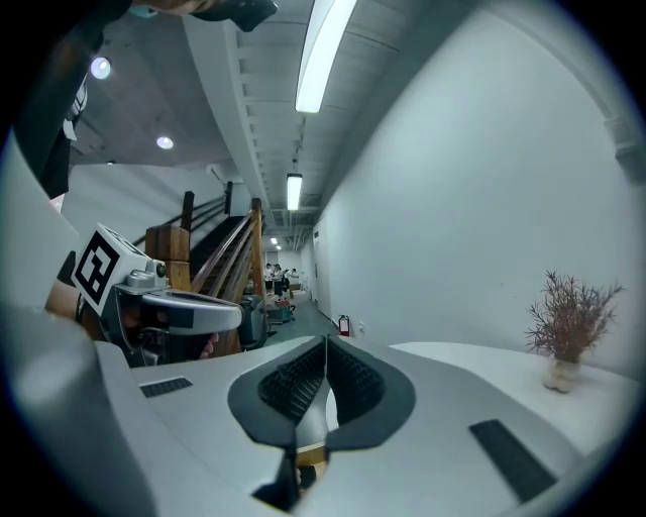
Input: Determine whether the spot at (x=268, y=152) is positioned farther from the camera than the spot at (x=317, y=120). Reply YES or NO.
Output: YES.
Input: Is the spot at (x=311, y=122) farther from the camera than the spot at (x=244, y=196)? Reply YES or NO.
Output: NO.
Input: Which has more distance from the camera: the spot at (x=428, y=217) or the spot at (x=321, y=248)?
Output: spot at (x=321, y=248)
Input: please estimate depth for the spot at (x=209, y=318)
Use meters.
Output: 0.12
